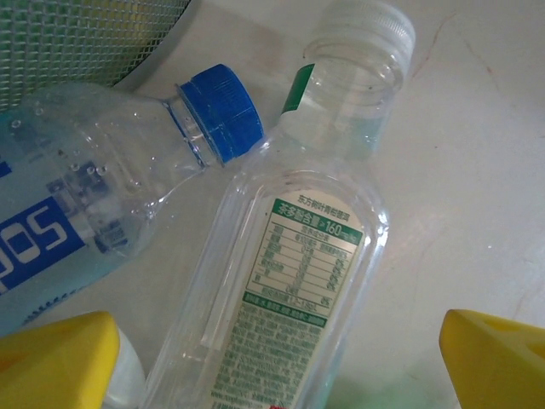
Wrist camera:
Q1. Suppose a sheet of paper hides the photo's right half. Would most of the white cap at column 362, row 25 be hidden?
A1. yes

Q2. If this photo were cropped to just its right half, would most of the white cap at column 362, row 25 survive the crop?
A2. yes

